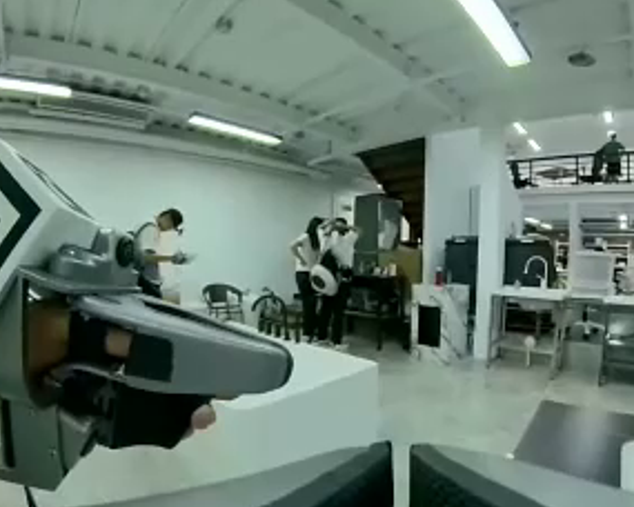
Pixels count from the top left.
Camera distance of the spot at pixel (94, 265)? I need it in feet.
0.5 feet
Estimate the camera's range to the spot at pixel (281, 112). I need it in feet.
13.6 feet
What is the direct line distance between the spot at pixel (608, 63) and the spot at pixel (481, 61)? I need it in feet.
4.1 feet
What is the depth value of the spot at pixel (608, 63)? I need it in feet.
7.2 feet
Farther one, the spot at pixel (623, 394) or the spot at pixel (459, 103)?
the spot at pixel (459, 103)
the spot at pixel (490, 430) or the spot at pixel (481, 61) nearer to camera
the spot at pixel (490, 430)
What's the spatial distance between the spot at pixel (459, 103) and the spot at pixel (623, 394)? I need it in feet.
11.6 feet
